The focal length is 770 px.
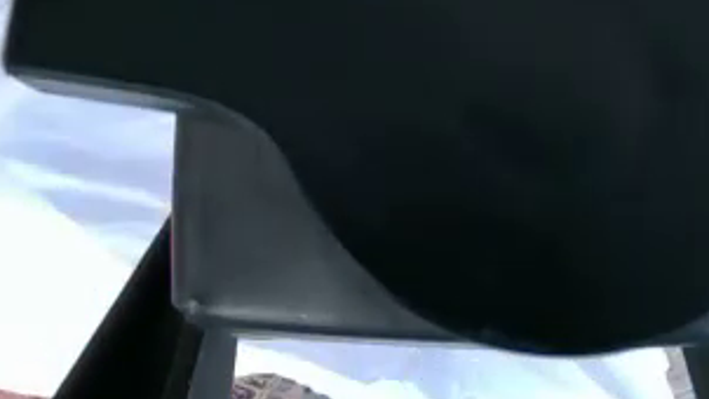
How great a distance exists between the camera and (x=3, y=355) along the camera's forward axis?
7.50 inches

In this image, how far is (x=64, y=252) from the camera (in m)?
0.18

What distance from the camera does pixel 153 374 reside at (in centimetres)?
8.8

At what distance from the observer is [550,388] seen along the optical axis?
219mm

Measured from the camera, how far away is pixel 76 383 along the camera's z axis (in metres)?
0.08
